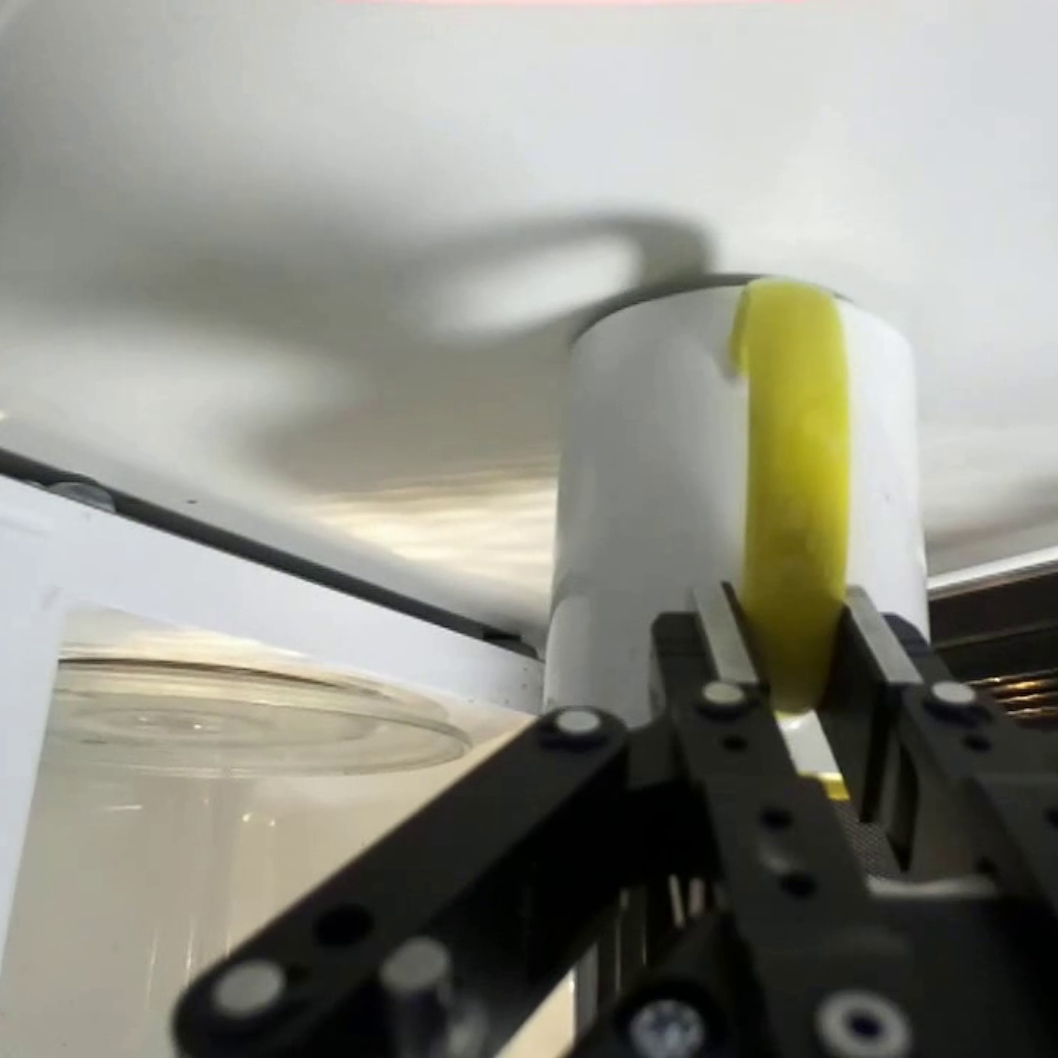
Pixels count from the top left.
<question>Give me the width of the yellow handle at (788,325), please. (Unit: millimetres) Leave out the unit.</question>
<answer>16</answer>
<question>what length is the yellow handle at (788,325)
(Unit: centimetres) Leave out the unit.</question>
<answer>7</answer>
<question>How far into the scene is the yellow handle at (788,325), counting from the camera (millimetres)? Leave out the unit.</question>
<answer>165</answer>
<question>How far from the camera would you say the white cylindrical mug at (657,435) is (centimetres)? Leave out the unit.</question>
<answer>18</answer>
